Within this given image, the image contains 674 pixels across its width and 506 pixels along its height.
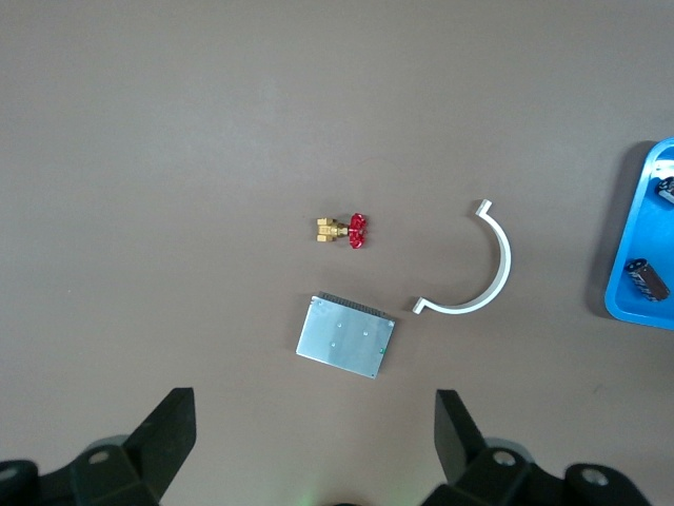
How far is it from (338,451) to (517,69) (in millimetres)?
662

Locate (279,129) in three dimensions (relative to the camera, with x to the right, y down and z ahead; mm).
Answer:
(-92, -194, 616)

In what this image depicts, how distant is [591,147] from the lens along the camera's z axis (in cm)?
58.3

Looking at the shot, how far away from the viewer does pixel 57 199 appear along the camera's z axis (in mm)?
663

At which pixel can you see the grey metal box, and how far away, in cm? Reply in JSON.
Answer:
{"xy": [345, 335], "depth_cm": 62.3}

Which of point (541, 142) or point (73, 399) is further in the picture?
point (73, 399)

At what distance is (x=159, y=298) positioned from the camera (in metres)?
0.678

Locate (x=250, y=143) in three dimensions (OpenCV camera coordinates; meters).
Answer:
(-0.138, -0.174, 0.623)

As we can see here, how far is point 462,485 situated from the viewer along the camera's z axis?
0.091 metres

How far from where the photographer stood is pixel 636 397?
638 mm

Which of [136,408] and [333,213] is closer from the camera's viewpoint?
[333,213]

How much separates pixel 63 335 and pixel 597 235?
88.6 cm

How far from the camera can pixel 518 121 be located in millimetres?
585

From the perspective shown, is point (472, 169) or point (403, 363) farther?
point (403, 363)

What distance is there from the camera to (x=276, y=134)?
618 millimetres

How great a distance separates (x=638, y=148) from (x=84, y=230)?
86.0 cm

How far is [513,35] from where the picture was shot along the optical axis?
22.31 inches

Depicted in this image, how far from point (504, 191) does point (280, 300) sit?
0.384 metres
